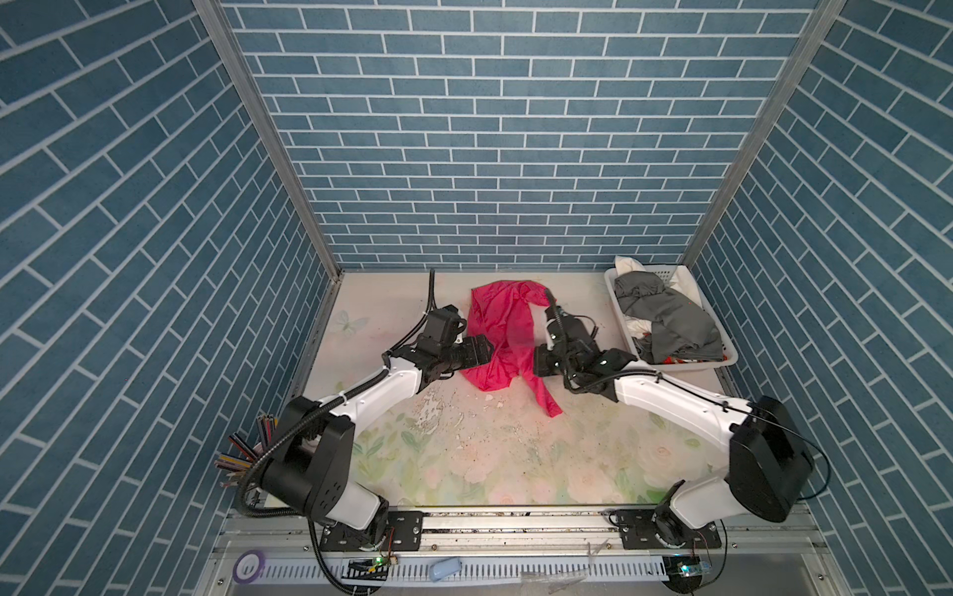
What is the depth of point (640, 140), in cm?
92.5
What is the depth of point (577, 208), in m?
1.079
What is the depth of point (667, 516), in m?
0.664
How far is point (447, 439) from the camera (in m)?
0.880
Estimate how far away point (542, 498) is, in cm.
79.9
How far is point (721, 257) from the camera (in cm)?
107.0
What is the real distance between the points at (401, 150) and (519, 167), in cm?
31.1
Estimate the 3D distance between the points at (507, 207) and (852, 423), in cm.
89.9
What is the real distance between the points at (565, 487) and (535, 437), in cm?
12.6
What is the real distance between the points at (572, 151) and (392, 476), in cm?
90.3
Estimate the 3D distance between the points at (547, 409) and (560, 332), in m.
0.331
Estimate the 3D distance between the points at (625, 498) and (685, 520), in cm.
18.3
